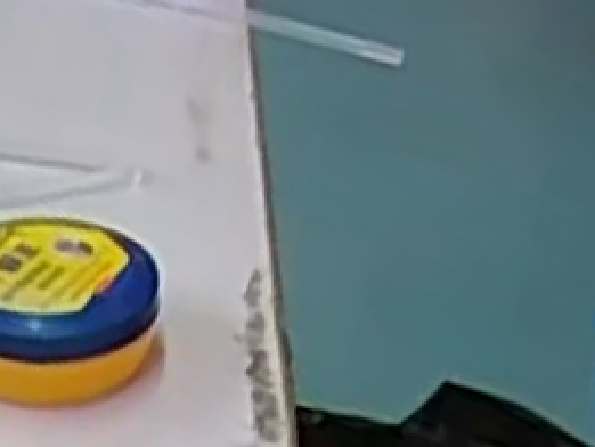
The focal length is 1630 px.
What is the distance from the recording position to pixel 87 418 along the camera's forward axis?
521mm

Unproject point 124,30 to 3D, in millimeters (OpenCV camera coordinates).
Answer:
(-85, -94, 789)

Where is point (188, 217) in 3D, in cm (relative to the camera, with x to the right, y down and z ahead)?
(-4.2, -0.2, 62.3)

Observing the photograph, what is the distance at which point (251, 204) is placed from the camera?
64.2 cm

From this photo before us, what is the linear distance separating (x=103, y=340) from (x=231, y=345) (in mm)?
58

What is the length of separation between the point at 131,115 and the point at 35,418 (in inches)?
9.76

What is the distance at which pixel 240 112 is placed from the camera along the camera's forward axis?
714 mm

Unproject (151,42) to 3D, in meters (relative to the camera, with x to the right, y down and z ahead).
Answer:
(-0.070, -0.087, 0.775)

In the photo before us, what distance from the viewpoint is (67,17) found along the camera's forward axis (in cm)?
79.3

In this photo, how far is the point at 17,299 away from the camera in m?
0.513

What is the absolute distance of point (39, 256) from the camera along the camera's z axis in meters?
0.541

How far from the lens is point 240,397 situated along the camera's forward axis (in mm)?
537

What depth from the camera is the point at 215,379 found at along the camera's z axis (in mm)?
544

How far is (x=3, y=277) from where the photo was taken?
0.525 meters
